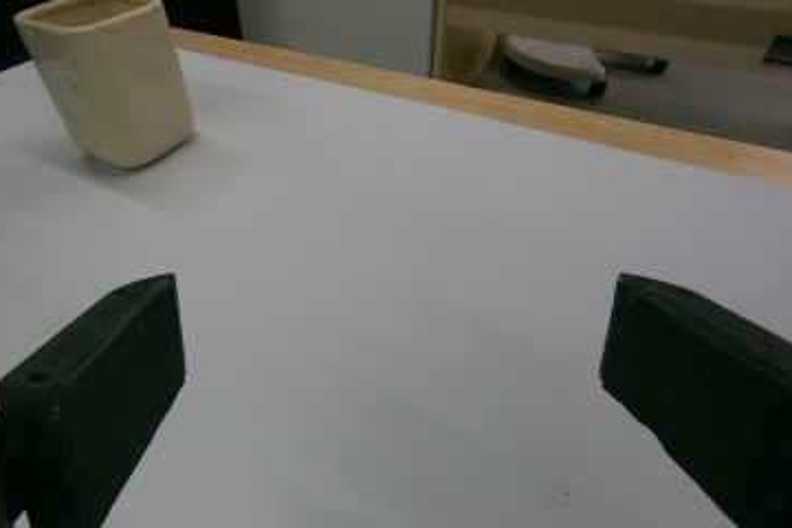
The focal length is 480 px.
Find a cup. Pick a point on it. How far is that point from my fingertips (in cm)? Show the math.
Where the fingertips would meet: pixel (386, 291), depth ≈ 11.2 cm
Cup: pixel (113, 84), depth ≈ 32.5 cm
Forward = object depth - fingertip depth = 32.5 - 11.2 = 21.3 cm
Right of the fingertips ≈ -17.0 cm
Down from the fingertips ≈ -12.9 cm
Total distance = √(forward² + right² + down²) = √(21.3² + (-17.0)² + (-12.9)²) = 30.2 cm
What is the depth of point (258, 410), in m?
0.22
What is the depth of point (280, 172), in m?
0.37
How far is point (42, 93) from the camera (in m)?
0.49
